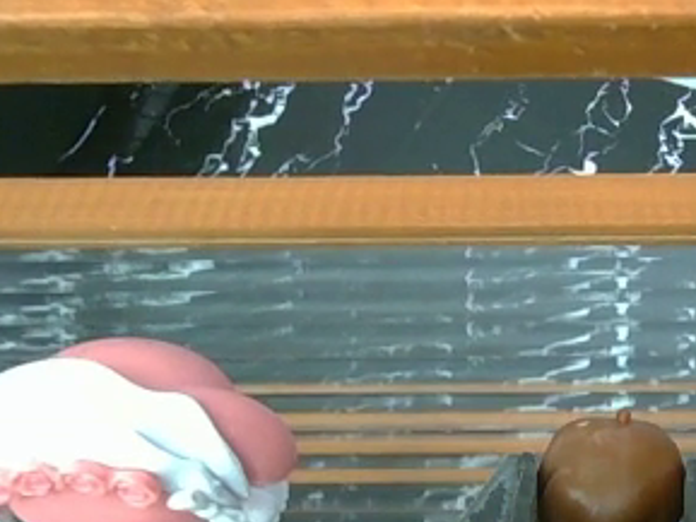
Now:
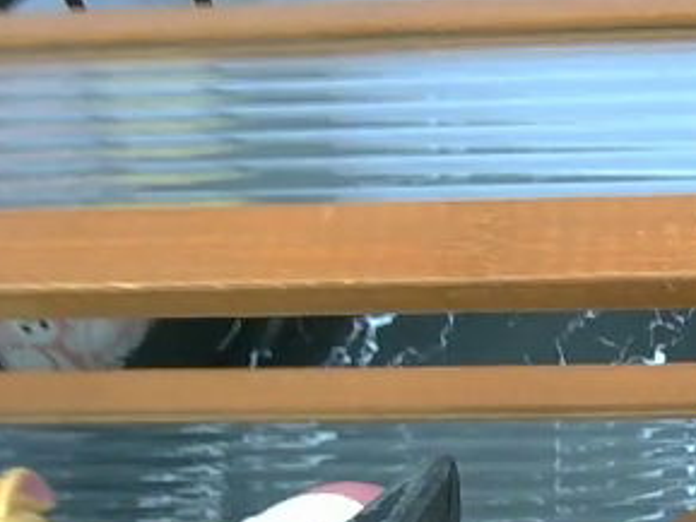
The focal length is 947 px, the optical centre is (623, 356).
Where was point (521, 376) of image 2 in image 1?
[393, 189]
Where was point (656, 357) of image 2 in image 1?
[585, 167]
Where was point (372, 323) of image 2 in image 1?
[253, 123]
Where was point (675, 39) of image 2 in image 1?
out of view
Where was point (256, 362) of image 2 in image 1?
[115, 168]
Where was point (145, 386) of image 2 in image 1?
out of view
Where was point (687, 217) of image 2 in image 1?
out of view
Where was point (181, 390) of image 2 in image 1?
out of view
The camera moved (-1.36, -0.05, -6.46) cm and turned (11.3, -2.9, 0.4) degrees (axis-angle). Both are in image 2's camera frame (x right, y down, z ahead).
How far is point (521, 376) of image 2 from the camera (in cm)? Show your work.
Same point in image 1: (393, 189)
Lens distortion: small
Corrected for the turn = (393, 189) rotated by (-11.3, 2.9, -0.4) degrees = (446, 380)
Disparity in x = 446 - 521 = -75 px
Pixels from centre = 446 - 623 = -177 px
Depth = (focal length * move right - pixels from centre * move ahead) / disparity = (947 * (-1.36) - (-177) * (-6.46)) / (-75) = (-1287.92 - 1143.42) / (-75) = -2431.34 / (-75) = 32.4 cm
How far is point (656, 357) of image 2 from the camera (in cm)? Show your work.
Same point in image 1: (585, 167)
Lens distortion: small
Corrected for the turn = (585, 167) rotated by (-11.3, 2.9, -0.4) degrees = (633, 356)
Disparity in x = 633 - 656 = -23 px
Pixels from centre = 633 - 623 = 10 px
Depth = (focal length * move right - pixels from centre * move ahead) / disparity = (947 * (-1.36) - 10 * (-6.46)) / (-23) = (-1287.92 - (-64.6)) / (-23) = -1223.32 / (-23) = 53.2 cm
